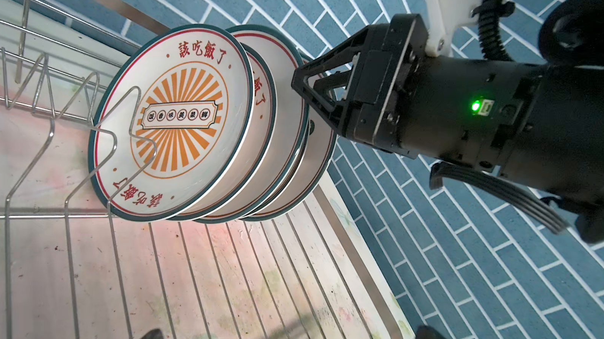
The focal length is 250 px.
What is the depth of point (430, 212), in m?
0.63
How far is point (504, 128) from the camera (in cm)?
12.7
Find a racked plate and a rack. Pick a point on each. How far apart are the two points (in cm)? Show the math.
Racked plate: pixel (186, 123), depth ≈ 23.6 cm
Rack: pixel (264, 303), depth ≈ 31.7 cm
Gap in the image plane ≈ 20.0 cm
Depth gap = 31.7 − 23.6 = 8.1 cm
Total distance = √(gap in the image plane² + depth gap²) = √(20.0² + 8.1²) = 21.6 cm
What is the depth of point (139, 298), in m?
0.23
